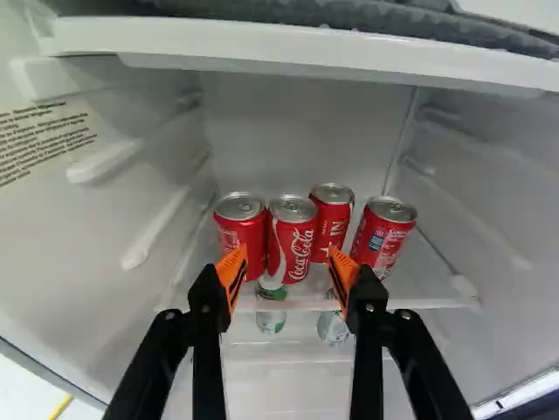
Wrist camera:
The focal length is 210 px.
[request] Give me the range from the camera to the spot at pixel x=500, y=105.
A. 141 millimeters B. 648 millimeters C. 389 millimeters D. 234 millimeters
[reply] D.
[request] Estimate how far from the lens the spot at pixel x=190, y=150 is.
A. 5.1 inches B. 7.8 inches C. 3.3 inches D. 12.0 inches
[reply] D.
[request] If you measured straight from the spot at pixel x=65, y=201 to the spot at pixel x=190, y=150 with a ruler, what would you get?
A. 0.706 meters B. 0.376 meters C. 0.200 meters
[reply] C.
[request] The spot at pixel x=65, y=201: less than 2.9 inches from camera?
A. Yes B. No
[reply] B.
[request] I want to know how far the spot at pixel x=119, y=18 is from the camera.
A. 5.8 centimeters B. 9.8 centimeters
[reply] B.
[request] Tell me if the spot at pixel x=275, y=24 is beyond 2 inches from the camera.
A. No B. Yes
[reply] B.
